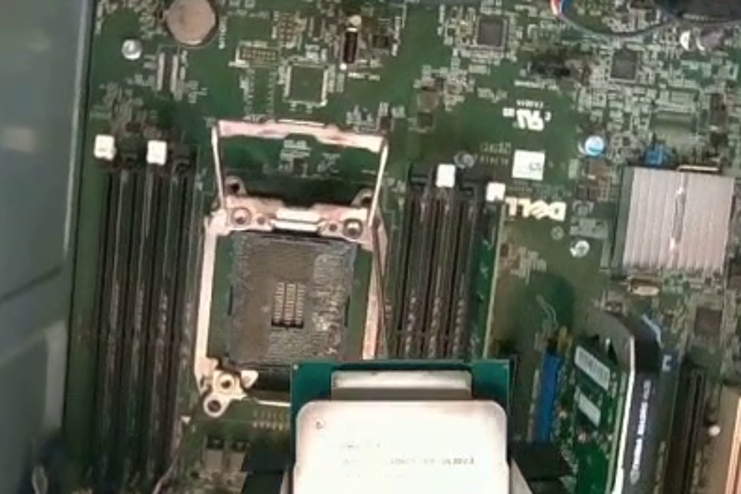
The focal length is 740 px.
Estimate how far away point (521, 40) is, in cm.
31.5
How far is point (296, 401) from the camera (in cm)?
14.9
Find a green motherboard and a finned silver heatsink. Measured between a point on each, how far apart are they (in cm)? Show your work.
Green motherboard: pixel (334, 169), depth ~ 31.6 cm
Finned silver heatsink: pixel (674, 214), depth ~ 31.3 cm
Difference in the image plane ~ 14.6 cm
Depth difference = 31.6 - 31.3 = 0.3 cm
Straight-line distance = sqrt(difference in the image plane**2 + depth difference**2) = sqrt(14.6**2 + 0.3**2) = 14.6 cm
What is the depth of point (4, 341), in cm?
25.7
